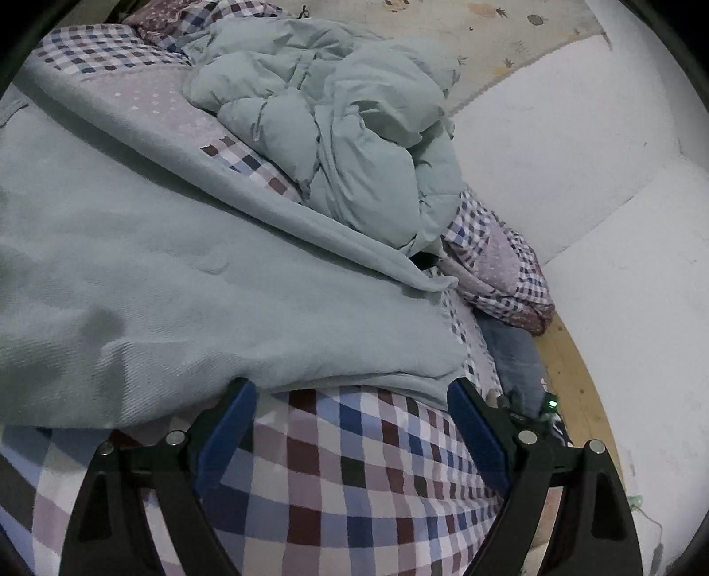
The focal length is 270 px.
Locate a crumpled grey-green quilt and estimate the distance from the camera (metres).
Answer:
[346,146], 0.300 metres

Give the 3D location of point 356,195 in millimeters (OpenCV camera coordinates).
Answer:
(9, -140, 323)

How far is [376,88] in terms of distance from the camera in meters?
0.28

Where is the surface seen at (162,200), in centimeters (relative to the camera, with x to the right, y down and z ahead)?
(-14.1, -8.0, 15.8)

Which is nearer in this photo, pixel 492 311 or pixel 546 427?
pixel 546 427

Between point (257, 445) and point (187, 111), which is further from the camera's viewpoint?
point (187, 111)

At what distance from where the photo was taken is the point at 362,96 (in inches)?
11.18

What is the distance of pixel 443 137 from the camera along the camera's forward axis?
1.320 feet

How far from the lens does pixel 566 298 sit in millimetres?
1130

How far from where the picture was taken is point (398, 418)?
26.0 cm

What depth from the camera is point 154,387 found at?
3.45 inches

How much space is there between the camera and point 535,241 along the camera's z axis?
1.23 metres

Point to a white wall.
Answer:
[576, 146]

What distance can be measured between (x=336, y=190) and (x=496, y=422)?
0.31m

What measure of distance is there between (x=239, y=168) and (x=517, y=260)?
0.97 m

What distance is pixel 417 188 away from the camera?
1.331 ft

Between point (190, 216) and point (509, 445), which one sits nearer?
point (509, 445)

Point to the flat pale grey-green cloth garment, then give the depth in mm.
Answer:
[186,284], 137 mm

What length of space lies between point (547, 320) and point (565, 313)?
0.823 ft

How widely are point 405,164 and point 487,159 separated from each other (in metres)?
0.94
